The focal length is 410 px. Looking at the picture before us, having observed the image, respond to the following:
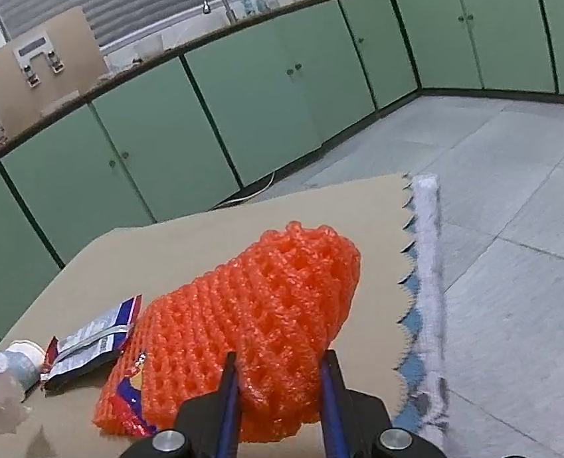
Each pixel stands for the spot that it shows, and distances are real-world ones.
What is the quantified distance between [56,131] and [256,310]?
156.5cm

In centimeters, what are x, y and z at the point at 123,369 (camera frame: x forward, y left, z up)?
(26.7, 11.5, -10.0)

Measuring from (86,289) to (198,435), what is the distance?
1.580 ft

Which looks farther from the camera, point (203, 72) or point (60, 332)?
point (203, 72)

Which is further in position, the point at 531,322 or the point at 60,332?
the point at 531,322

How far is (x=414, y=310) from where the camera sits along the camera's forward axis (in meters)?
0.253

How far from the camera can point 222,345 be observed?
4.78 inches

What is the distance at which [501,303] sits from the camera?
83.9 centimetres

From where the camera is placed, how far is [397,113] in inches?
87.74

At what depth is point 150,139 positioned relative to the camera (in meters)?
1.586

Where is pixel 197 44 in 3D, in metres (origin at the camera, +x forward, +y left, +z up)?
(1.588, 0.355, 0.791)

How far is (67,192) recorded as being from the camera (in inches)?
57.03

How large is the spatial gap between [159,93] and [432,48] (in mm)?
1545

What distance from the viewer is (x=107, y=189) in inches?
60.55

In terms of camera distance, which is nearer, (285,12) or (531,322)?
(531,322)

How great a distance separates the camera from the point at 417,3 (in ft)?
6.461

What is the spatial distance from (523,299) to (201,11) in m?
2.108
